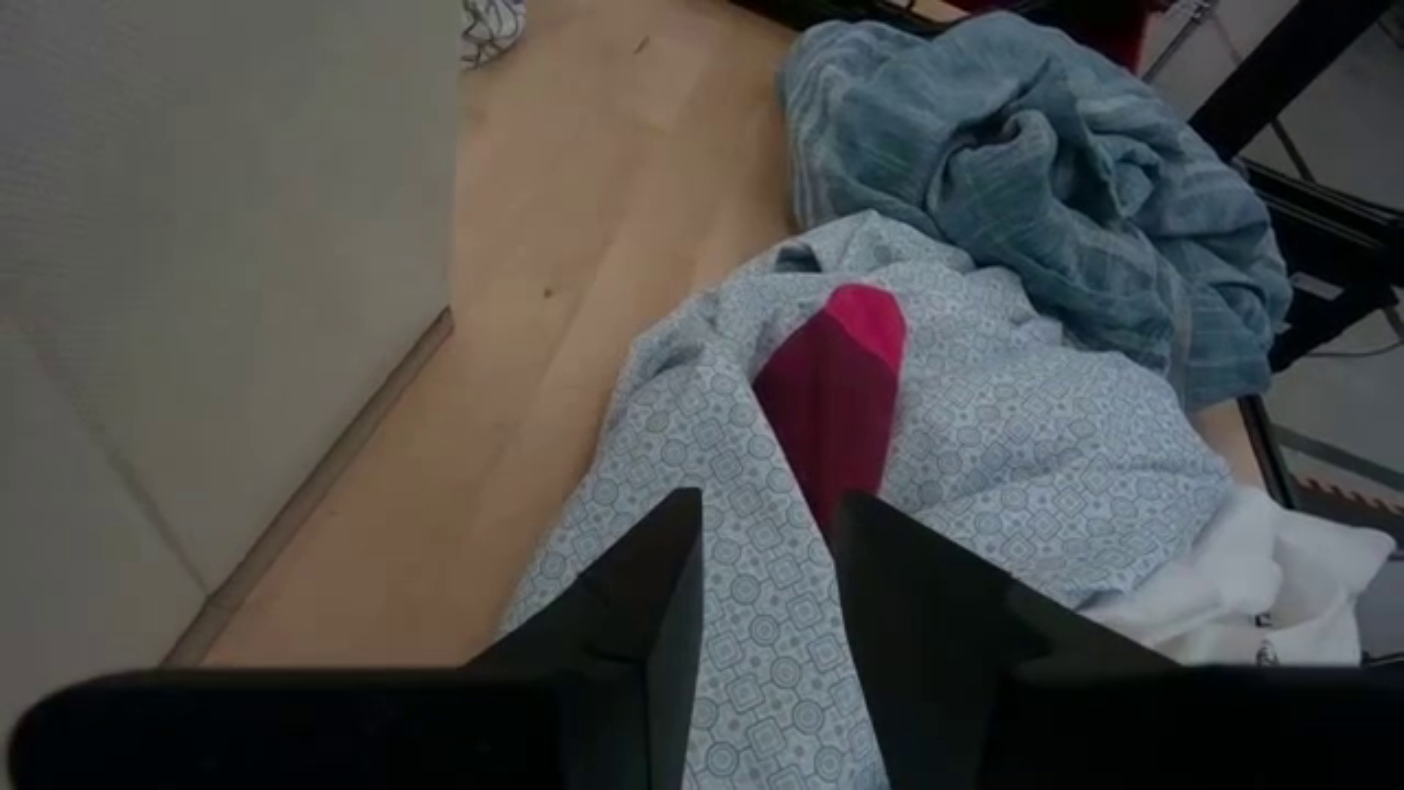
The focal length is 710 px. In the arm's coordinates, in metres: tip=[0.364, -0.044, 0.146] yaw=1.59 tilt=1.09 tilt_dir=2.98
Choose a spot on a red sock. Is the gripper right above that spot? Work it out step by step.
Red sock: at (839, 396)
Going straight down, the gripper lands at: (589, 764)
Offset right in the image ≈ 0.049 m
Offset up in the image ≈ 0.083 m
Image right, in the arm's axes = (cos(yaw), sin(yaw)) = (cos(1.59), sin(1.59)) = (-0.019, 1.000)
Image up, in the arm's axes = (-sin(yaw), cos(yaw)) = (-1.000, -0.019)
Move = offset right × image right + offset up × image up = 0.049 × (-0.019, 1.000) + 0.083 × (-1.000, -0.019) = (-0.084, 0.047) m
Goal = tip + move = (0.364, -0.044) + (-0.084, 0.047) = (0.280, 0.003) m
Distance to move = √((-0.084)² + 0.047²) = 0.096 m
Lined up (within 0.02 m)? 0.096 ≥ 0.02, so no
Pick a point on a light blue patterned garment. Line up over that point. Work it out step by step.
Light blue patterned garment: at (968, 439)
Going straight down, the gripper lands at: (589, 764)
Offset right in the image ≈ 0.099 m
Offset up in the image ≈ 0.084 m
Image right, in the arm's axes = (cos(yaw), sin(yaw)) = (cos(1.59), sin(1.59)) = (-0.019, 1.000)
Image up, in the arm's axes = (-sin(yaw), cos(yaw)) = (-1.000, -0.019)
Move = offset right × image right + offset up × image up = 0.099 × (-0.019, 1.000) + 0.084 × (-1.000, -0.019) = (-0.086, 0.097) m
Goal = tip + move = (0.364, -0.044) + (-0.086, 0.097) = (0.278, 0.053) m
Distance to move = √((-0.086)² + 0.097²) = 0.130 m
Lined up already (within 0.02 m)? 0.130 ≥ 0.02, so no
